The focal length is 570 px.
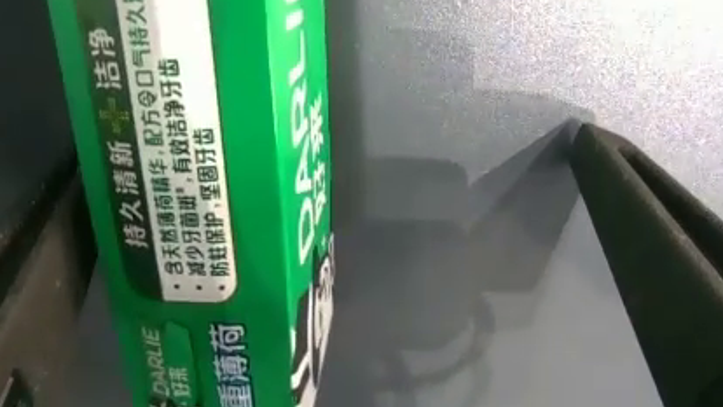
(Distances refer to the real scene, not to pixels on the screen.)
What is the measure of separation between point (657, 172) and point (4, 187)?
0.143 meters

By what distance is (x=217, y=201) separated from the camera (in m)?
0.085

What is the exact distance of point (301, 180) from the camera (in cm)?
9.6

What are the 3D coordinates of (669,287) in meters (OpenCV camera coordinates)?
(0.047, 0.013, 0.096)

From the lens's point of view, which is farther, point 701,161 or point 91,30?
point 701,161

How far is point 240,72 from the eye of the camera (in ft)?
0.253

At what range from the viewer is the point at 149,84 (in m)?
0.078

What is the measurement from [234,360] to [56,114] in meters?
0.075

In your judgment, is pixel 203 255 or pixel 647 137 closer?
pixel 203 255

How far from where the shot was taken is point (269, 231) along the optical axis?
8.8 centimetres

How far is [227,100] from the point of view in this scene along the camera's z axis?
0.079 m

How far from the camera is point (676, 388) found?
95 mm

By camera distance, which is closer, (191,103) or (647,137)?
(191,103)

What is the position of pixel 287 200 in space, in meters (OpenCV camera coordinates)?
(-0.012, -0.001, 0.088)

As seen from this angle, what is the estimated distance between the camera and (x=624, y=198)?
108 millimetres

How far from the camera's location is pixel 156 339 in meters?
0.097

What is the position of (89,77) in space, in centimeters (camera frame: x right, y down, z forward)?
(-3.9, -1.8, 7.8)

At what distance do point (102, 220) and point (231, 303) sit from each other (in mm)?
25
